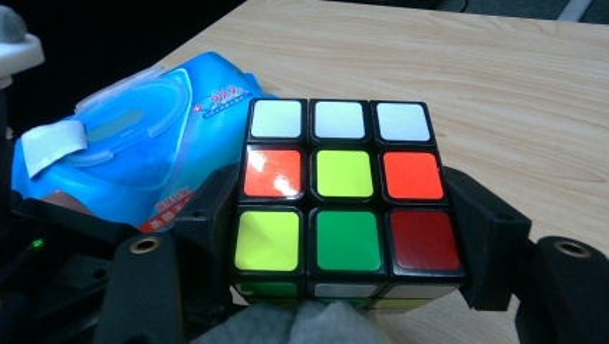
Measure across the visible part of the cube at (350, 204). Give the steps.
True span ~ 4.9 cm
Edge pixels: (239, 200), (452, 208)
Apparent span = sqrt((452 - 239)**2 + (208 - 200)**2) = 213 px
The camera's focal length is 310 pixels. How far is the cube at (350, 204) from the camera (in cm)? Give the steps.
Distance = focal length * true span / apparent span = 310 * 4.9 / 213 = 7.1 cm
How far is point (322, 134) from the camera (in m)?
0.080
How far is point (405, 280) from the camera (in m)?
0.063
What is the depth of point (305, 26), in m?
0.422
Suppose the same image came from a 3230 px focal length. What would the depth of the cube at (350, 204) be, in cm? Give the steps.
Distance = focal length * true span / apparent span = 3230 * 4.9 / 213 = 74.3 cm
